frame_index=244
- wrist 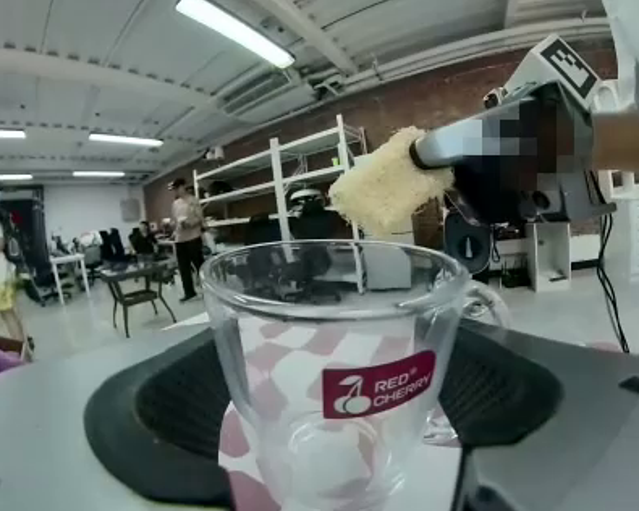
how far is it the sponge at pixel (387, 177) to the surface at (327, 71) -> Best guess: 10.8 feet.
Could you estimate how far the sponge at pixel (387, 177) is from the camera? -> Approximately 0.5 feet.
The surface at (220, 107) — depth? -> Estimated at 10.1 feet.
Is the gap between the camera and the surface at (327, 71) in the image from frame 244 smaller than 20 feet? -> Yes
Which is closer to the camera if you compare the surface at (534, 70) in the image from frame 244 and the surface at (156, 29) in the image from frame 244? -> The surface at (534, 70) in the image from frame 244, it seems.
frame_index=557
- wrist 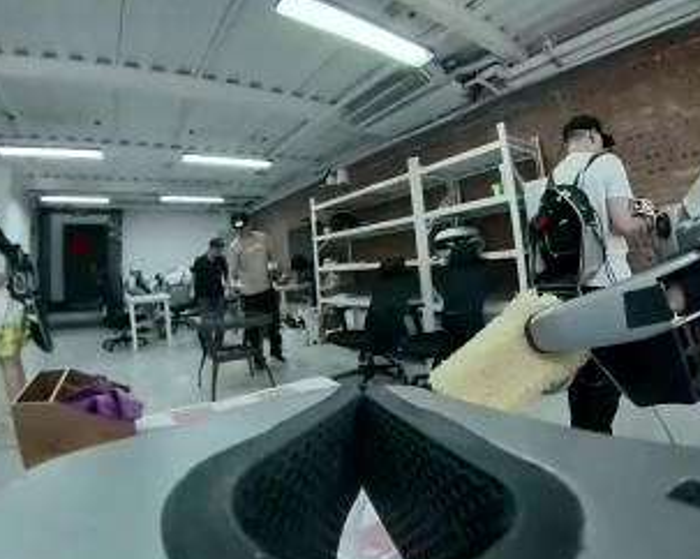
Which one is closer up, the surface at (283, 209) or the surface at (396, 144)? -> The surface at (396, 144) sits closer.
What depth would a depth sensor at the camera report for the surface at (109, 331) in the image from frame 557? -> It's about 17.4 feet away.
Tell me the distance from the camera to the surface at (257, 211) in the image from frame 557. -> Somewhere near 21.1 feet.
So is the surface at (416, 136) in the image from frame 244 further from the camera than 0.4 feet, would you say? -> Yes
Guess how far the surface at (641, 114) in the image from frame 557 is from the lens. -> Somewhere near 6.6 feet.
